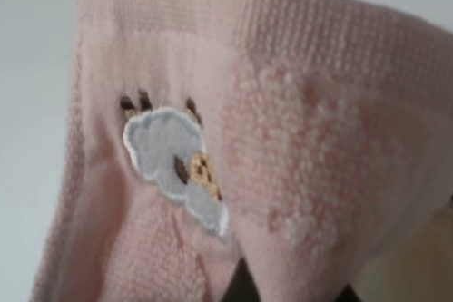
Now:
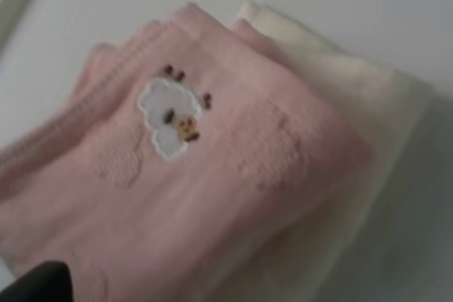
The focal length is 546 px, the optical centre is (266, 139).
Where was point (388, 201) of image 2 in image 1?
out of view
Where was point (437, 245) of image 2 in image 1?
out of view
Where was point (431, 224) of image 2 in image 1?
out of view
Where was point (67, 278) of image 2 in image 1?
on the gripper
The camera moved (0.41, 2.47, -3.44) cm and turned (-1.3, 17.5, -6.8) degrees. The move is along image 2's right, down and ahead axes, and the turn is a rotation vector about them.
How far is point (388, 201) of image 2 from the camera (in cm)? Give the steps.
In image 1: out of view, so can't triangulate
Depth by eye ≈ 27.2 cm
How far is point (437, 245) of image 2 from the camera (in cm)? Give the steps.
In image 1: out of view, so can't triangulate
Depth by eye ≈ 26.0 cm
